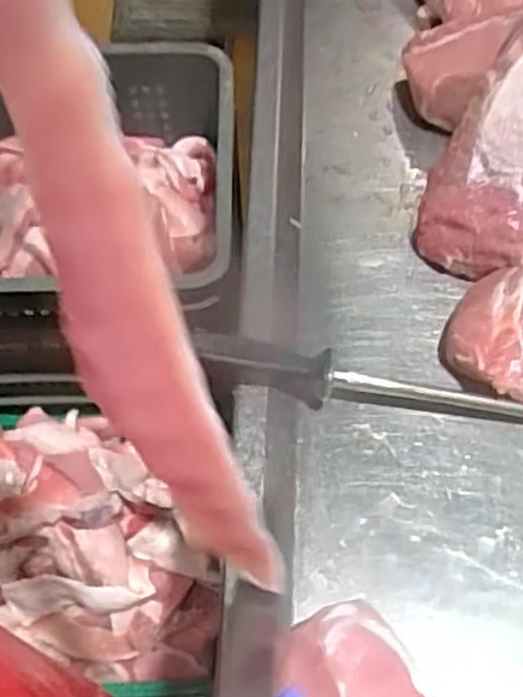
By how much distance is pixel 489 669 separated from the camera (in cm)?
53.5

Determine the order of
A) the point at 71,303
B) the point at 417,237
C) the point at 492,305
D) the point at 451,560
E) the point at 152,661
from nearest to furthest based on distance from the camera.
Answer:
1. the point at 71,303
2. the point at 451,560
3. the point at 492,305
4. the point at 417,237
5. the point at 152,661

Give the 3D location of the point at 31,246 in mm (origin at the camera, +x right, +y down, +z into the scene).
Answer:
(-262, -112, 944)

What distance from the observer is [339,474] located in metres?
0.63

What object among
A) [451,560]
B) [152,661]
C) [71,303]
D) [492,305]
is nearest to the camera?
[71,303]

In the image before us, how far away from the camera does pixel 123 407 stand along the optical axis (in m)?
0.38

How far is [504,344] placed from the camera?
643 mm

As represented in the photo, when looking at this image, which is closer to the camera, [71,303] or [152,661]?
[71,303]

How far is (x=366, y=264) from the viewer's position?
749mm

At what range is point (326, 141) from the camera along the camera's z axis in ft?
2.76

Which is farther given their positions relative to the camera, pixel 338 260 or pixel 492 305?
pixel 338 260

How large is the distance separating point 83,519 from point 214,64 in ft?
1.90

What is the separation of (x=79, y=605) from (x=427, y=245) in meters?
0.64

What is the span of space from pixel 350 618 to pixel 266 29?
2.183ft

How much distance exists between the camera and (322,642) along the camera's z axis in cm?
47.7

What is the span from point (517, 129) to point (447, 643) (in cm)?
45.8

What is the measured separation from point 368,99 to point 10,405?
585 millimetres

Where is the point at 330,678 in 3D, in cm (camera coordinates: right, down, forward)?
(4.3, 20.9, 46.7)

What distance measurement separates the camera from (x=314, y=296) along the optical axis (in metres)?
0.72

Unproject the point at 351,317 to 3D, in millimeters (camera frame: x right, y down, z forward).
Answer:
(84, -26, 714)

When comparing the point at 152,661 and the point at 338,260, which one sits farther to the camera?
the point at 152,661

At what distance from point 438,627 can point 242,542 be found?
220 millimetres

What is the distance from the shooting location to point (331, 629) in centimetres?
48.2
